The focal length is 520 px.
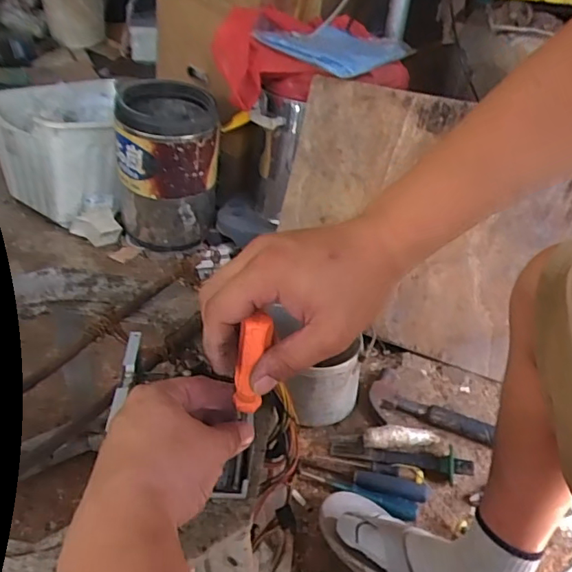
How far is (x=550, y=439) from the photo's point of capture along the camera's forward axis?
516 millimetres

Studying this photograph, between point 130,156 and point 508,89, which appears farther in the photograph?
point 130,156

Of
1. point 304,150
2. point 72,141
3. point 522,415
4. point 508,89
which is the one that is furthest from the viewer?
point 72,141

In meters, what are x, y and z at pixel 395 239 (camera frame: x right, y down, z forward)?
(0.064, -0.027, 0.300)

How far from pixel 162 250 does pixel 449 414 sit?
838 millimetres

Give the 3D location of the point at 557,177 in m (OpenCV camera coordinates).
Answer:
(0.159, -0.064, 0.304)

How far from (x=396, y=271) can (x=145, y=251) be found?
45.59 inches

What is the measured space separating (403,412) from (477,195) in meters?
0.680

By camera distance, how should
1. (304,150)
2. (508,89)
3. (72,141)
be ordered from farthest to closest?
1. (72,141)
2. (304,150)
3. (508,89)

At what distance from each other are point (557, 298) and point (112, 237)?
117.1 centimetres

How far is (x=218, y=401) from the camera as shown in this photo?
0.345 meters

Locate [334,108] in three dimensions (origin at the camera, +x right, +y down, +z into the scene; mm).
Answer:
(104, -380, 1105)

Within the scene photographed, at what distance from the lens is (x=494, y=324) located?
3.346ft

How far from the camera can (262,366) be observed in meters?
0.306

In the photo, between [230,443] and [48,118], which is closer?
[230,443]

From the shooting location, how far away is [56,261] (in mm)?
1291

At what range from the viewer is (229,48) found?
45.13 inches

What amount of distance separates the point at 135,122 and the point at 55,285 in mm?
673

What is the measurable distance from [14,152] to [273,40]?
2.539ft

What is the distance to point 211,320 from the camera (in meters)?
0.292

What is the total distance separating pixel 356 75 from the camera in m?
1.067

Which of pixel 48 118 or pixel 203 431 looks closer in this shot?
pixel 203 431

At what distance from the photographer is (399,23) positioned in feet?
4.613
